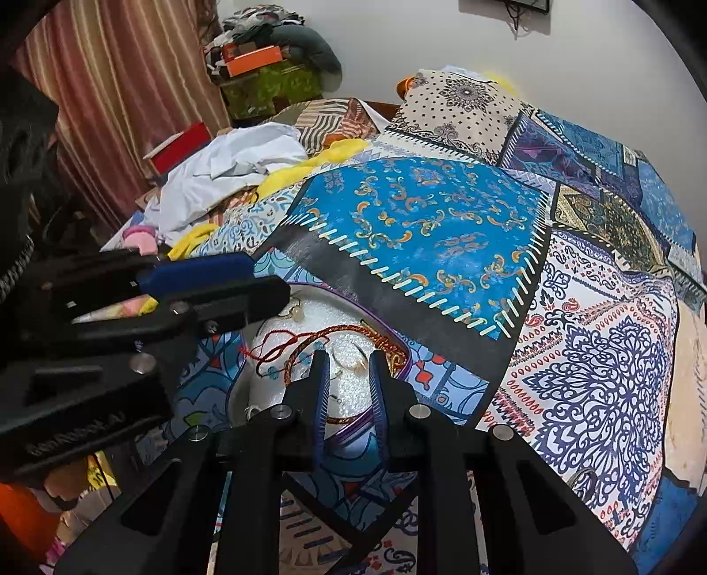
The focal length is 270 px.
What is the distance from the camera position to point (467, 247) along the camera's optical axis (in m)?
0.200

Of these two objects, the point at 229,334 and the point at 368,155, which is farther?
the point at 368,155

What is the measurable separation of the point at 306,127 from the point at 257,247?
2.571ft

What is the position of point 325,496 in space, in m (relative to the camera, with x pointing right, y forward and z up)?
(-0.010, 0.112, -0.106)

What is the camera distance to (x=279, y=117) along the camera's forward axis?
35.09 inches

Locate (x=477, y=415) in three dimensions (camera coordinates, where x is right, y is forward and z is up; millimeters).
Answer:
(74, 129, -68)

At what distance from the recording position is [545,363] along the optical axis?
134 mm

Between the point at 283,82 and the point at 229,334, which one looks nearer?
the point at 229,334

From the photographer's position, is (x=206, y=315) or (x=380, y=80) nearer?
(x=206, y=315)

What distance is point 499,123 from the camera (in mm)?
380

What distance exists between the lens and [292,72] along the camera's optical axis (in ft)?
3.638

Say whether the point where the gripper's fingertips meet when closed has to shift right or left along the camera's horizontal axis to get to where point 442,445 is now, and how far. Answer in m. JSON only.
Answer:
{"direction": "right", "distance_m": 0.025}

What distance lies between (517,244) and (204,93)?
1.790 m

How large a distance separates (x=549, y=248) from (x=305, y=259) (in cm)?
20.7

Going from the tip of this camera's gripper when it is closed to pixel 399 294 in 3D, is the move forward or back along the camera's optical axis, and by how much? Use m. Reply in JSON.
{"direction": "forward", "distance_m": 0.063}

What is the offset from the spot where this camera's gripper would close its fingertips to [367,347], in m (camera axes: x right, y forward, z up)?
(0.012, 0.020, 0.006)

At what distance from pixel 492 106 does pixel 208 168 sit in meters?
0.682

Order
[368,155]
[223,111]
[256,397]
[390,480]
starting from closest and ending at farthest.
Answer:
1. [390,480]
2. [256,397]
3. [368,155]
4. [223,111]

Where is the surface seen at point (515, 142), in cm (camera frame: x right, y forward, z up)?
(32.4, 38.3, 28.3)

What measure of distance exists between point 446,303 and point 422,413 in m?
0.122

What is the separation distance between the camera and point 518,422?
103 mm

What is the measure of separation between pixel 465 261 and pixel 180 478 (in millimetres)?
212

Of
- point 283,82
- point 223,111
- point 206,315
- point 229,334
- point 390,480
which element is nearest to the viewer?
point 206,315

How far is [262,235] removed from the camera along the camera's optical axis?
0.843ft

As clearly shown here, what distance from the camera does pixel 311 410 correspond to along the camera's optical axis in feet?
0.265

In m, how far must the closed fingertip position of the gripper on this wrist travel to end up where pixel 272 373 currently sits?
0.043

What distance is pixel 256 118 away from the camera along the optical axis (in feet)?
4.184
